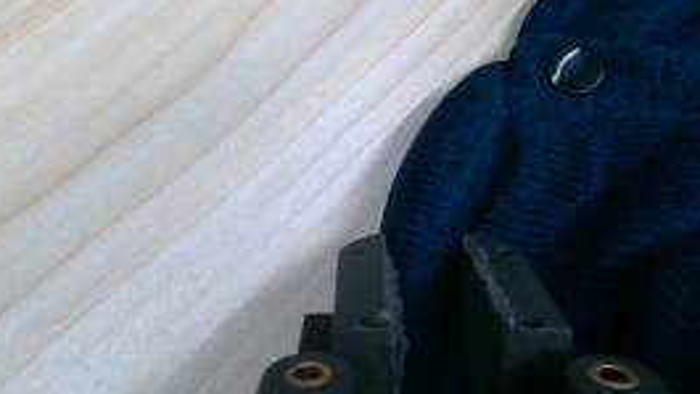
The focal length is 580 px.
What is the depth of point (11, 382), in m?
0.10
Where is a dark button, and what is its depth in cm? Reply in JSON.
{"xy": [574, 67], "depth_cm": 11.2}
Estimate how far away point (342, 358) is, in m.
0.08
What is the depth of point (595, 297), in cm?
9.5
